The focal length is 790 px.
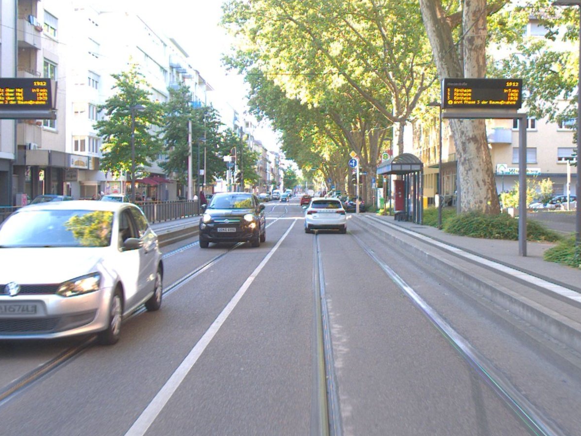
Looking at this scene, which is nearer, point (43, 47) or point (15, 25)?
point (15, 25)

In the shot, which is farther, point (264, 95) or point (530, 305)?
point (264, 95)

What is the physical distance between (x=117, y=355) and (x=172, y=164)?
68.0 metres

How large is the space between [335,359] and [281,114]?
5983 cm

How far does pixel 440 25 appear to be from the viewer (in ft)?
81.9

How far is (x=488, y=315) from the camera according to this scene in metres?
9.93

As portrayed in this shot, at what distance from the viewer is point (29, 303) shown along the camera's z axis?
26.7 ft

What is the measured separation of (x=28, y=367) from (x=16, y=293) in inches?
37.5

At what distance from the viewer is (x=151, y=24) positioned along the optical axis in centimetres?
7785

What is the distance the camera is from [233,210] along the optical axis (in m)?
23.9

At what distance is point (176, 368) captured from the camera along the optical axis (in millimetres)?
7122

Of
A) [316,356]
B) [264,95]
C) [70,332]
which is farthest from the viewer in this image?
[264,95]

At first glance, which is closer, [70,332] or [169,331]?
[70,332]

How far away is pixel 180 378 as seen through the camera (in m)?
6.70

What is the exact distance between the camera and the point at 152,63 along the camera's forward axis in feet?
260

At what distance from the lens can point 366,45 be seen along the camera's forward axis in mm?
45371

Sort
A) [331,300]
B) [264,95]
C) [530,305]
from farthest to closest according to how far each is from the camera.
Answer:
[264,95] > [331,300] > [530,305]

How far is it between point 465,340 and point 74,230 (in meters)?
5.08

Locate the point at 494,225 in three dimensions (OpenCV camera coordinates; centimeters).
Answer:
(626, 21, 2398)

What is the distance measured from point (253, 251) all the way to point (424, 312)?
1166 cm

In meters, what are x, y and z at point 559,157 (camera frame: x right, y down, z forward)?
(25.66, -5.48, 74.30)

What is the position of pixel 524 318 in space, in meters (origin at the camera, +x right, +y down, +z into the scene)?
(2.65, 1.09, 8.90)

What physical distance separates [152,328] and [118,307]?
42.1 inches
